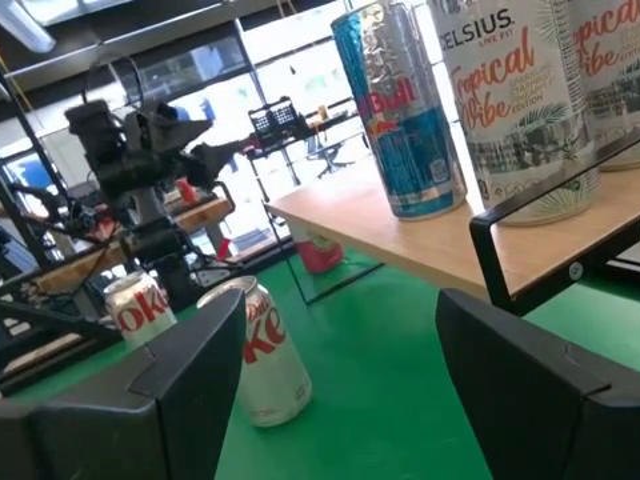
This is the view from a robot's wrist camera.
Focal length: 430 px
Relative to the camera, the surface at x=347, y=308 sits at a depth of 0.5 m.
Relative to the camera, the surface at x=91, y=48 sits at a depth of 3.3 m.
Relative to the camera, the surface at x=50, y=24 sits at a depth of 3.2 m.
